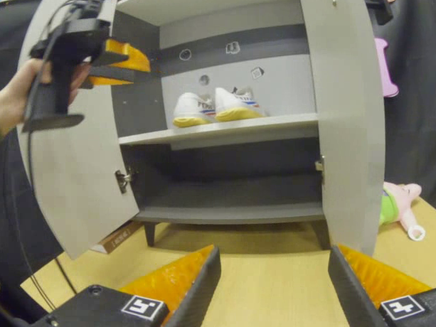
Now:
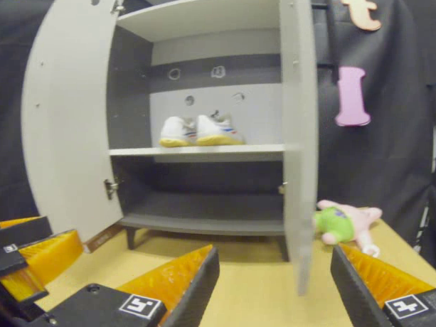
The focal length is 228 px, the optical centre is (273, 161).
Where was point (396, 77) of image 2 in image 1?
[418, 47]
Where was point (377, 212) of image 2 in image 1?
[416, 188]
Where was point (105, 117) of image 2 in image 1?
[112, 105]
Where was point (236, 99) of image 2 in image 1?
[255, 74]
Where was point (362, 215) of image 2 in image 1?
[403, 192]
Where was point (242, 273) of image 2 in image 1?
[274, 265]
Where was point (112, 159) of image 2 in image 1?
[123, 148]
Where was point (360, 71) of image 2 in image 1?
[382, 42]
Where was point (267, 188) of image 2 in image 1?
[300, 167]
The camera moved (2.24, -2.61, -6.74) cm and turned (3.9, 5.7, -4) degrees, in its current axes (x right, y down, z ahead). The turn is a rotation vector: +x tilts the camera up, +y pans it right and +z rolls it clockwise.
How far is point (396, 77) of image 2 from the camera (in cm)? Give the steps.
Same point in image 1: (418, 47)
Lens distortion: too large to triangulate
Estimated depth ≈ 94.5 cm
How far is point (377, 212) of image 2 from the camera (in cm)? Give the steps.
Same point in image 1: (416, 188)
Lens distortion: too large to triangulate
Estimated depth ≈ 73.9 cm
